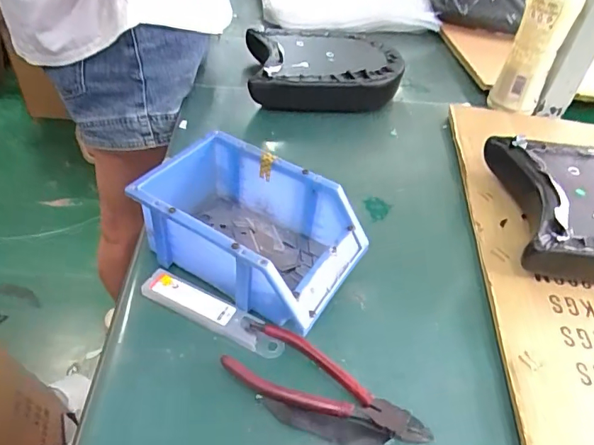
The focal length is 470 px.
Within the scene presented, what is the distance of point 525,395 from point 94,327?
42.70 inches

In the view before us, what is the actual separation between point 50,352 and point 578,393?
3.729ft

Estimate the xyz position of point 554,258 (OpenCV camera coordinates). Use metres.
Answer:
(0.227, 0.032, 0.415)

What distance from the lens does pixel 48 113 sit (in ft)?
5.549

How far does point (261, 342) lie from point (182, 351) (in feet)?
0.202

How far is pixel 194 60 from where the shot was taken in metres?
0.587

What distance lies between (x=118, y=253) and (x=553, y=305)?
0.714m

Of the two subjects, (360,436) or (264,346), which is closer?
(360,436)

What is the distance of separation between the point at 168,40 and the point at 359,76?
0.240 metres

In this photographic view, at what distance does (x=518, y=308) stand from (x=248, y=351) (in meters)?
0.240

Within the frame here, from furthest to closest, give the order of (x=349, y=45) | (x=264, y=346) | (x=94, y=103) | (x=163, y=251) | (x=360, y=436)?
(x=349, y=45), (x=94, y=103), (x=163, y=251), (x=264, y=346), (x=360, y=436)

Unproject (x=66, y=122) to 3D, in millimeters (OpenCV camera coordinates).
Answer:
(-824, -356, 1678)

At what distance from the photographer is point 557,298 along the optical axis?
423mm

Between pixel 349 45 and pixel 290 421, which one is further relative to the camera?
pixel 349 45

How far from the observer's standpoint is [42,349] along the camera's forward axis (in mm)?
1135

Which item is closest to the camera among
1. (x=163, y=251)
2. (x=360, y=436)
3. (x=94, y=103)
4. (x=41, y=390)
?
(x=360, y=436)

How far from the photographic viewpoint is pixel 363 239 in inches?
16.93

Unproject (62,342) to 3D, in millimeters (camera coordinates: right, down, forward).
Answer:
(-576, 295, 1153)

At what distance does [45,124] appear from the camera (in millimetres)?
1712

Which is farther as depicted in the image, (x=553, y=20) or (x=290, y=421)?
(x=553, y=20)

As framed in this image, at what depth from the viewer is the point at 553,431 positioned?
335mm

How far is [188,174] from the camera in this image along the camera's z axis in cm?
48.4

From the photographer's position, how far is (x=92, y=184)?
5.361 feet
